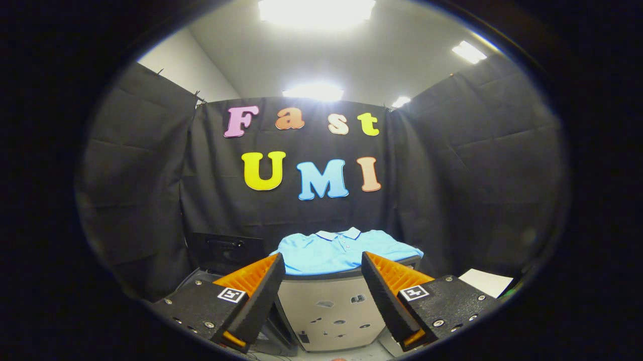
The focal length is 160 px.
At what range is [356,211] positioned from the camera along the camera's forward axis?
1.165 m

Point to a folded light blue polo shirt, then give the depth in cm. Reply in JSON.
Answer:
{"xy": [341, 250], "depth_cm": 41.9}

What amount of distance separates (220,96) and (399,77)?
114.88 inches

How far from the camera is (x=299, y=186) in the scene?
115.0 centimetres

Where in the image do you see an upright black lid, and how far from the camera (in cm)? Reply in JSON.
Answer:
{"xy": [226, 252], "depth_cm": 51.7}

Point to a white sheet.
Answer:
(486, 282)

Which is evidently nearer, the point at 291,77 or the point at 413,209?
the point at 413,209

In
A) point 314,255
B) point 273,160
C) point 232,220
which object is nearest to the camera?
point 314,255

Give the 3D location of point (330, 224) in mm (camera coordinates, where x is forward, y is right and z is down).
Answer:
(1136, 34, 306)

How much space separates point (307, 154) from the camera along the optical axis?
117.6cm

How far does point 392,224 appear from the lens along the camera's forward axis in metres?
1.163

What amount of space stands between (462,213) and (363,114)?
1.210 metres

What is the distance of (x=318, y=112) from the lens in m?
1.239

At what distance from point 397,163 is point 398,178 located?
142 millimetres

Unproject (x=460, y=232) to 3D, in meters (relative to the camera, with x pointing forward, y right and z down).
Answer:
(0.651, 0.750, 0.292)

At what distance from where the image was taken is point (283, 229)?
3.554ft

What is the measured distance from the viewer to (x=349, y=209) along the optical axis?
116.1cm

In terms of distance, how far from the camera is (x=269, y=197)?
1100 mm

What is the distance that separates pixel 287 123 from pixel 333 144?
41.9 cm

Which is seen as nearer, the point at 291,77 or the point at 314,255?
the point at 314,255
